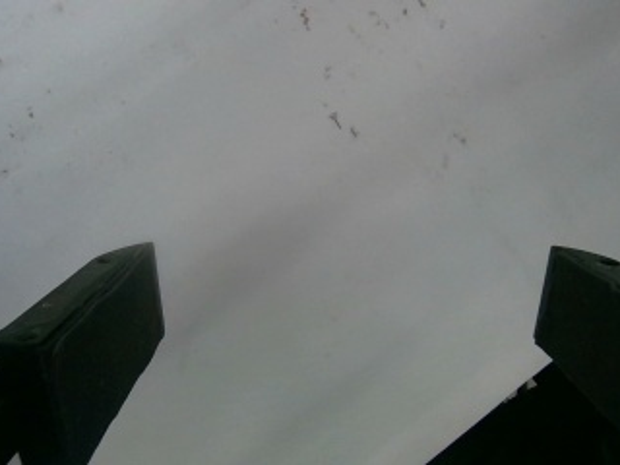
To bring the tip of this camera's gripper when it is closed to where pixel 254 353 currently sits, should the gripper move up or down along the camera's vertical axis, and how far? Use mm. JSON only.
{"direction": "down", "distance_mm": 47}

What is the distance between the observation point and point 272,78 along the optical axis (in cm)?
18.0

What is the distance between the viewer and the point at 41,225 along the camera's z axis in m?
0.17

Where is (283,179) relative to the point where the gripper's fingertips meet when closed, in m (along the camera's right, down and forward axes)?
(-0.020, -0.031, 0.071)

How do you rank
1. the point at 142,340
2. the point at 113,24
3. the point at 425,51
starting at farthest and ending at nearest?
the point at 425,51 > the point at 113,24 > the point at 142,340

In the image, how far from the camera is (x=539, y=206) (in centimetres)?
20.7

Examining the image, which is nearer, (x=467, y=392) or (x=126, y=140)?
(x=126, y=140)

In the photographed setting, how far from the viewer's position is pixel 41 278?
17.2 cm

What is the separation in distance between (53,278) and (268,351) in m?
0.10

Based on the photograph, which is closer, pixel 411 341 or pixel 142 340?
pixel 142 340

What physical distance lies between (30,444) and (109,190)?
5.05 inches

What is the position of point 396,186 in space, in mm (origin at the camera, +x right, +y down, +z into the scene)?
(40, -21, 194)

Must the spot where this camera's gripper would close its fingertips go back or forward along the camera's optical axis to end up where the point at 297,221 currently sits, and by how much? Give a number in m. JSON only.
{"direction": "forward", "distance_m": 0.074}

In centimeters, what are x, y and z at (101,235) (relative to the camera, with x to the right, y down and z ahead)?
(-8.7, 0.1, 17.4)

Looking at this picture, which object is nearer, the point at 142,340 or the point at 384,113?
the point at 142,340

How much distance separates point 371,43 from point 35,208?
15.8 centimetres

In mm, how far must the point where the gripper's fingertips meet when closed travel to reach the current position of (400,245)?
90

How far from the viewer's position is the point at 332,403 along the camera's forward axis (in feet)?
0.65

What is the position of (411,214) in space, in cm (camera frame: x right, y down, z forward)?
(4.7, -0.9, 19.7)

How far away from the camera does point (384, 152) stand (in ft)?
0.63

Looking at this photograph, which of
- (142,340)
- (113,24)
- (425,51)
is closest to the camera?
(142,340)

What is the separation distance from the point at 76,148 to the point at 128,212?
0.03 metres

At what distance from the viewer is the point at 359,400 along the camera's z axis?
7.89 inches

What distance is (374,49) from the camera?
0.613ft

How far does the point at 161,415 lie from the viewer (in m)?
0.18

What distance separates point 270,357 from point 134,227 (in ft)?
0.27

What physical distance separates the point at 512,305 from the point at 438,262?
46mm
